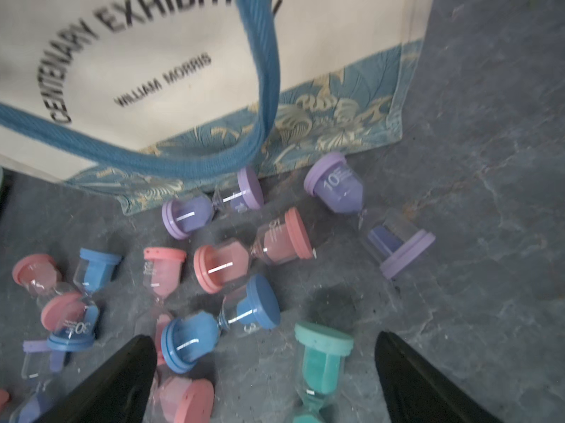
**how far left-right is the teal hourglass at (322, 360) relative to the hand
[A] right 39 millimeters
[B] left 39 millimeters**
A

**How far am I from the canvas bag at (25, 44), measured at the fingertips?
[A] 189 millimeters
[B] 119 millimeters**
A

**How much space is there between your fingertips and the blue hourglass at (219, 326)?
[A] 281 millimeters
[B] 131 millimeters
[C] 600 millimeters**
B

**Still short of the teal hourglass at (322, 360) after the jaws advance 30 millimeters straight ahead?
[A] Yes
[B] No**
A

**Please tell me if, in the camera image, the end effector must shift up or down to be aimed at the teal hourglass at (322, 360).
[A] up
[B] down**
B

